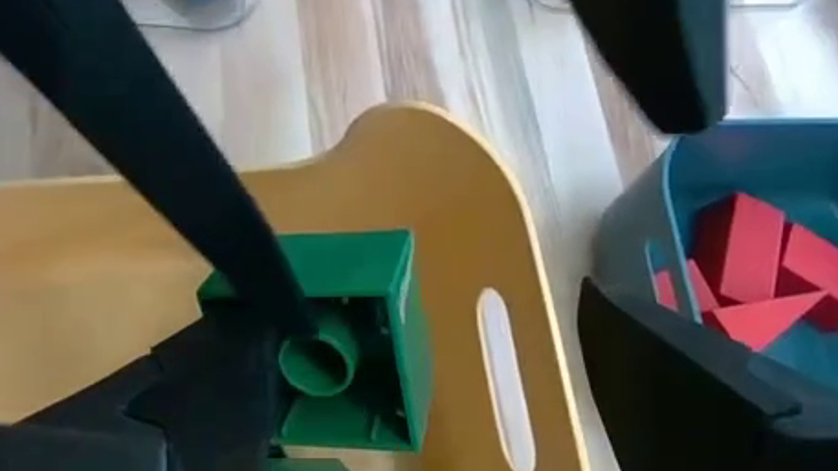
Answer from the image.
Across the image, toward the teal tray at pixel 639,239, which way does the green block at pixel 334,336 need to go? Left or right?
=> right
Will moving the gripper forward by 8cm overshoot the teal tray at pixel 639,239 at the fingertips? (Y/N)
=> N
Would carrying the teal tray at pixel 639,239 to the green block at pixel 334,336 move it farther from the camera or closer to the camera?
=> closer
